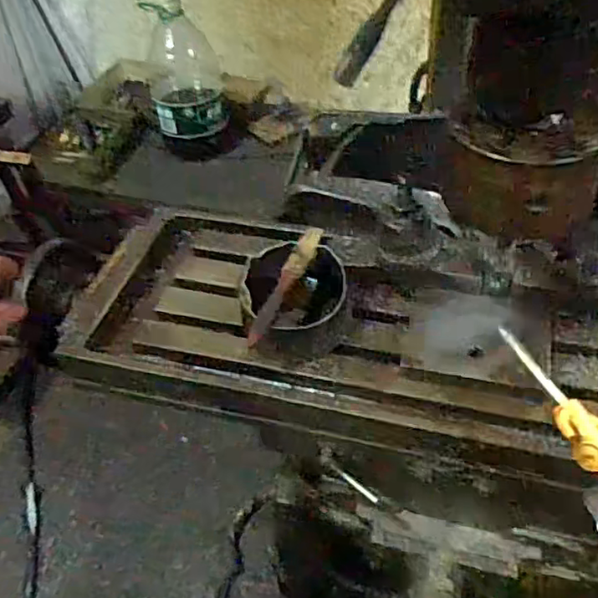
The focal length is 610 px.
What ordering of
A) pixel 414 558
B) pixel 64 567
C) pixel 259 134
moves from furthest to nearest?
pixel 259 134
pixel 414 558
pixel 64 567

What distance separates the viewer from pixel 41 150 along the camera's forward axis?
168.6 centimetres

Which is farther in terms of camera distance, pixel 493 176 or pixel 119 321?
pixel 119 321

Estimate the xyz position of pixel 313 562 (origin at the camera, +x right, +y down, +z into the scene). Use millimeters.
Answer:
(16, 299, 684)

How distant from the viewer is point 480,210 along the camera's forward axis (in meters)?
0.581

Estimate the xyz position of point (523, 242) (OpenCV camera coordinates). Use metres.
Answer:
(0.214, -0.053, 0.580)

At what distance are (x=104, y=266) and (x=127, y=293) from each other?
2.13 inches

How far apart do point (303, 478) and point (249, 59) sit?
5.110ft

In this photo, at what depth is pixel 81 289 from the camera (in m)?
0.695

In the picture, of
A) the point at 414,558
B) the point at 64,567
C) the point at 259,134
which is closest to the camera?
the point at 64,567

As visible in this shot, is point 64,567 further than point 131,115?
No

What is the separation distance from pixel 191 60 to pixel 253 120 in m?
0.216

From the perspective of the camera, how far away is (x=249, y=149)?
169.2 centimetres

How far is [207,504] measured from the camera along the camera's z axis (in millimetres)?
665

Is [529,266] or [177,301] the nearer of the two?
[529,266]

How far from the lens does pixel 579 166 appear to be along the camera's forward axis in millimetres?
552

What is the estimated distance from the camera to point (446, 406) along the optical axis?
56.8 centimetres

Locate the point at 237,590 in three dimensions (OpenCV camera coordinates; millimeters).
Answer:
(-67, 319, 659)

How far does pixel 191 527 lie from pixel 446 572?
0.274m

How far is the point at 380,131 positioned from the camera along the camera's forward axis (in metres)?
0.779

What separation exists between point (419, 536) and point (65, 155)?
1455 mm

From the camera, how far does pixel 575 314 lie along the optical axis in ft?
1.883

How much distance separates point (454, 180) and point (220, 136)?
3.811ft
